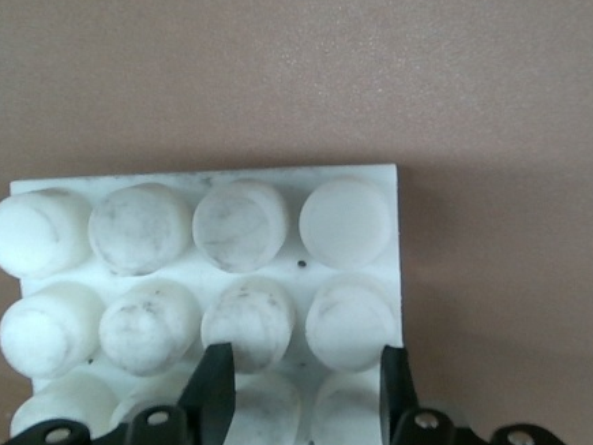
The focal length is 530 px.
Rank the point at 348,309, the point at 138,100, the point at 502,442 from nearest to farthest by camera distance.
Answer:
the point at 502,442 → the point at 348,309 → the point at 138,100

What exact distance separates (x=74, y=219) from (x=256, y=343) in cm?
6.5

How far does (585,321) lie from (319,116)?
10.9 cm

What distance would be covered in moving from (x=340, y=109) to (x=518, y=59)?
5.7cm

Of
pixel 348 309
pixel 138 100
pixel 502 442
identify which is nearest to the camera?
pixel 502 442

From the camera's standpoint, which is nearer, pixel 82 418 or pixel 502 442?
pixel 502 442

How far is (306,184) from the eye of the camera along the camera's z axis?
158 mm

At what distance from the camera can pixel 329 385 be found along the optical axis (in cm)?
16.3

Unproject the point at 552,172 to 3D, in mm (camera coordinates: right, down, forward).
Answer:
(81, -16, 159)

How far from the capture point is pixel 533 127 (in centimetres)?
15.7

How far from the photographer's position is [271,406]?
6.28 inches

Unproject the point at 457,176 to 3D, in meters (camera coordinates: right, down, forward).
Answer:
(0.051, -0.014, 0.163)

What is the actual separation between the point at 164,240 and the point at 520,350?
0.386 feet

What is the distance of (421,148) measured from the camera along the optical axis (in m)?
0.16

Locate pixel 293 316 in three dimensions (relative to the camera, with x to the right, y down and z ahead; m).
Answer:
(0.000, 0.028, 0.164)

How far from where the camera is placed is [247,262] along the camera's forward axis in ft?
0.50

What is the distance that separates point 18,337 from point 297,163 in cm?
9.7

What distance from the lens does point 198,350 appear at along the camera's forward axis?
0.17 meters

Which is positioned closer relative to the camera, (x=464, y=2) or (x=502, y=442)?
(x=502, y=442)

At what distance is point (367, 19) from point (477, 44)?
35 millimetres

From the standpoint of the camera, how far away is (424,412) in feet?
0.39

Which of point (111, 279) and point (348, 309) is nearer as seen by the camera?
point (348, 309)

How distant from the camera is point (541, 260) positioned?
164 mm
